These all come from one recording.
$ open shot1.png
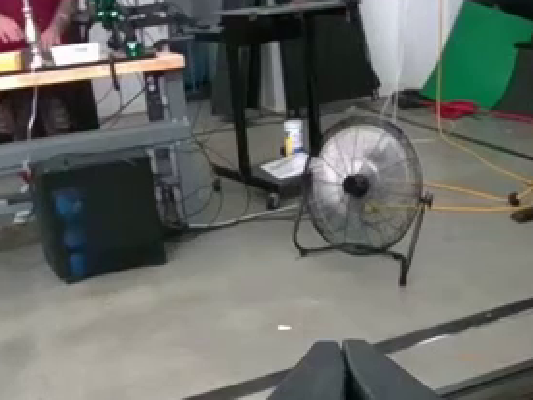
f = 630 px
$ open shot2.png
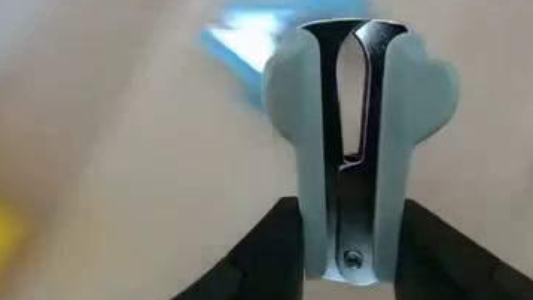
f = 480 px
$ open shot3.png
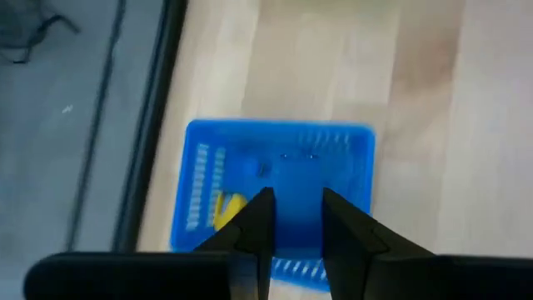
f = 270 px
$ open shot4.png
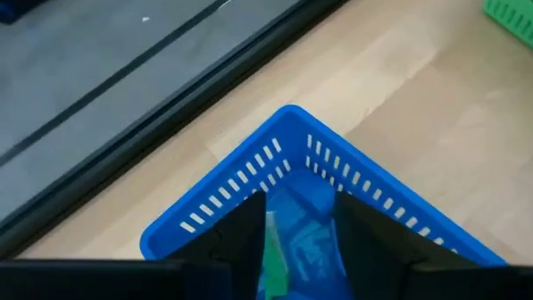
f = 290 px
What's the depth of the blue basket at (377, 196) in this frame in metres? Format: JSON {"result_m": 0.15}
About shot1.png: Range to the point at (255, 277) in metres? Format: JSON {"result_m": 2.44}
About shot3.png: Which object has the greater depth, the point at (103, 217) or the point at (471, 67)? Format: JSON {"result": "point at (103, 217)"}
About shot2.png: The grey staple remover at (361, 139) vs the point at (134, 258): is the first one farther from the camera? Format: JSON {"result": false}
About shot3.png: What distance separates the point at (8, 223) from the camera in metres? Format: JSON {"result_m": 1.67}
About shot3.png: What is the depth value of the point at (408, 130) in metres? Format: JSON {"result_m": 0.22}
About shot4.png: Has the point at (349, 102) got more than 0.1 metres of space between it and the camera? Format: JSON {"result": true}
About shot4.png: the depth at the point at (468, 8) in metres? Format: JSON {"result_m": 0.24}
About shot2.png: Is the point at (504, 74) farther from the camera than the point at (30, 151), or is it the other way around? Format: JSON {"result": "point at (30, 151)"}
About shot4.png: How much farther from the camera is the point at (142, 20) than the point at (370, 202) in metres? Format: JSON {"result_m": 1.53}
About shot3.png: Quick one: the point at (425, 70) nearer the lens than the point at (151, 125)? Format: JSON {"result": true}
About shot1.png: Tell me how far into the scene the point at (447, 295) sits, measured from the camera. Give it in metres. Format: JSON {"result_m": 2.16}
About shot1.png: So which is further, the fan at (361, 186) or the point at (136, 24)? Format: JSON {"result": "point at (136, 24)"}
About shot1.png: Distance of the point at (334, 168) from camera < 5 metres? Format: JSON {"result": true}
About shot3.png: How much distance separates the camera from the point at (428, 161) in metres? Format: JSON {"result_m": 0.22}
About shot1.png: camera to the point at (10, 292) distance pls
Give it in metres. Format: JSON {"result_m": 2.51}
